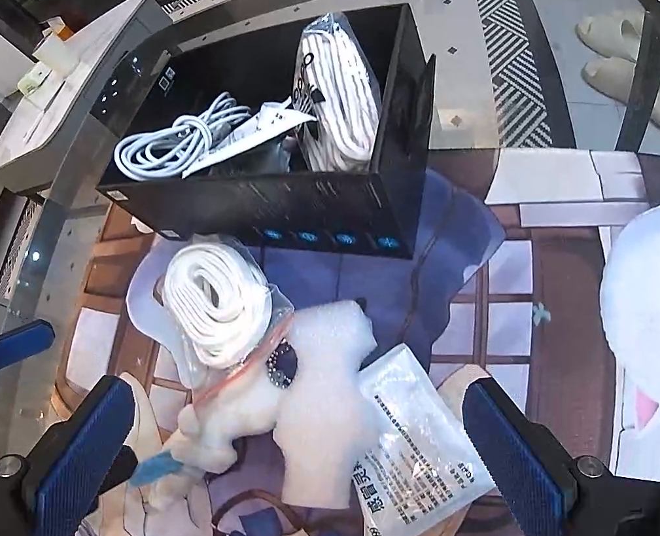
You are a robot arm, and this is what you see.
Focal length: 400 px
The mat seen at x=573, y=209 is at a depth of 0.181 meters.
The flat printed packet seen at x=417, y=459 is at a depth of 0.158 meters.
The black box seen at x=279, y=203 is at a depth of 0.182 meters.
The bagged white strap coil seen at x=217, y=305 is at a depth of 0.213 meters.
